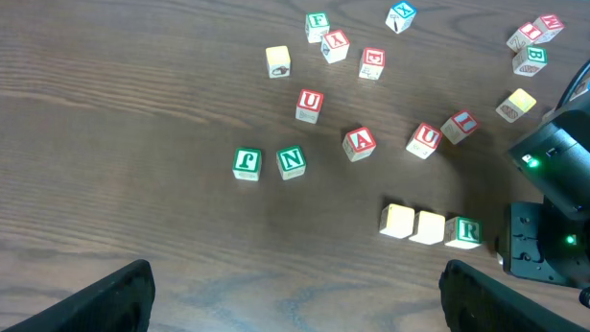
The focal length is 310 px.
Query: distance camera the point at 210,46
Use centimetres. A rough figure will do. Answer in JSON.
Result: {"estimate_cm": 47}
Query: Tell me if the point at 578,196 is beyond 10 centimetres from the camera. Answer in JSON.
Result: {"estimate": true}
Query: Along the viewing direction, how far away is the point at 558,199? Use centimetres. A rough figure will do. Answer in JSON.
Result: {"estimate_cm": 19}
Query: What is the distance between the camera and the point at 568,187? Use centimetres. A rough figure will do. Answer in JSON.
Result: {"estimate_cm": 18}
